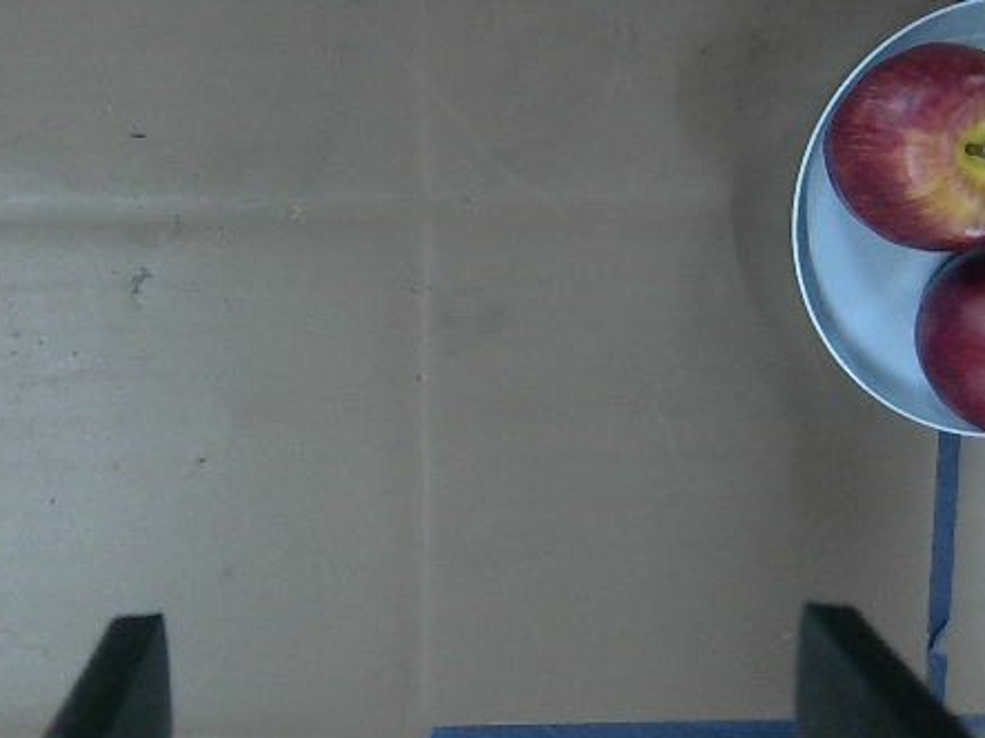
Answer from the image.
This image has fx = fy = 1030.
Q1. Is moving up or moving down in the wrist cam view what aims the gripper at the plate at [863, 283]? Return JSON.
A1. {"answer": "up"}

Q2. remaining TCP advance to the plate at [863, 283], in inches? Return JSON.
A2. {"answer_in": 11.0}

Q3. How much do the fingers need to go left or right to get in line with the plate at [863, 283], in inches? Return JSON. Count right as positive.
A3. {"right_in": 7.1}

